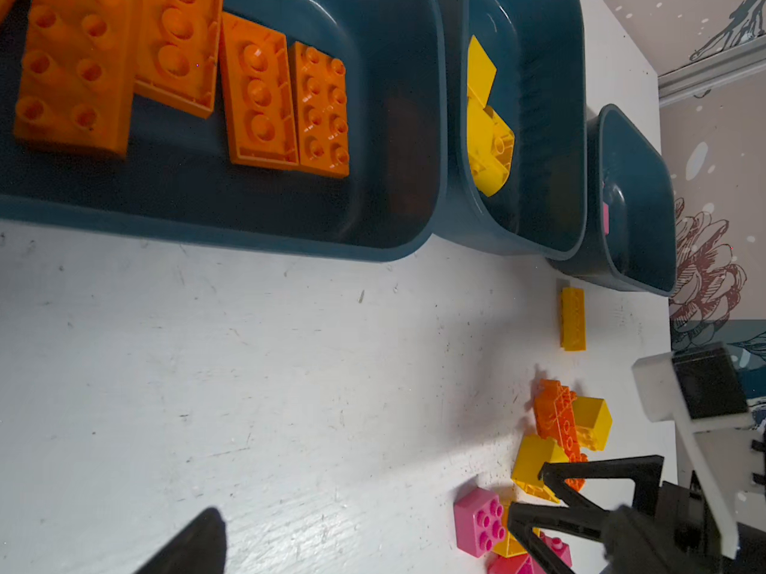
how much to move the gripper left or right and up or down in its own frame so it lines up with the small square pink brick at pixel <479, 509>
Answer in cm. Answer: Shift 4.9 cm to the right and 17.4 cm down.
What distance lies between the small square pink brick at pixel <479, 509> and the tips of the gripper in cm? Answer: Something like 22.5 cm.
